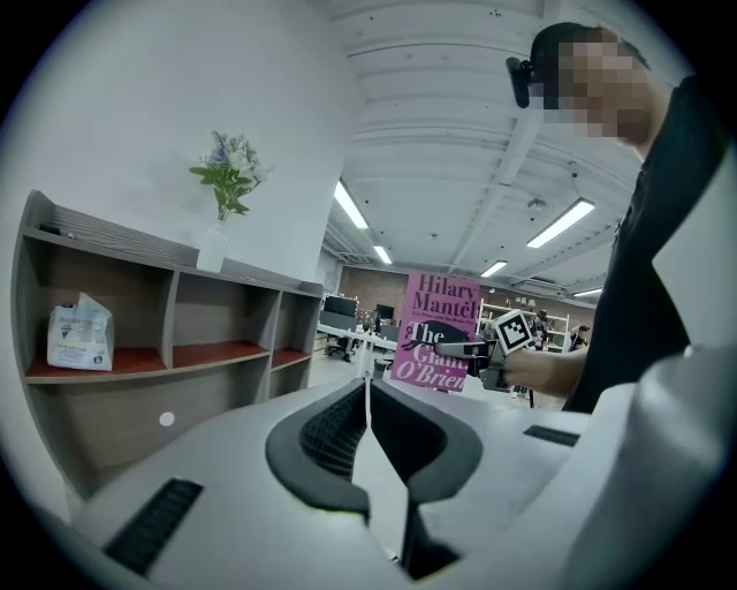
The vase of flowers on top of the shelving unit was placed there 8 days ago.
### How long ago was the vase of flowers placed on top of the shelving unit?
The vase of flowers was placed there 8 days ago.

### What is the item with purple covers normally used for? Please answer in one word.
Reading

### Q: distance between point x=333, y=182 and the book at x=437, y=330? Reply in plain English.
It comes to 3.1 ft.

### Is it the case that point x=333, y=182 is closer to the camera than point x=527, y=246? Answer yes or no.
Yes.

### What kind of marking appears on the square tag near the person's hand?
A black-and-white fiducial marker pattern

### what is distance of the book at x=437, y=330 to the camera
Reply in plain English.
1.2 ft from the camera.

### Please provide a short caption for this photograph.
Gripper holding up a novel in an office

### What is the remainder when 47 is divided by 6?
The remainder is 5.

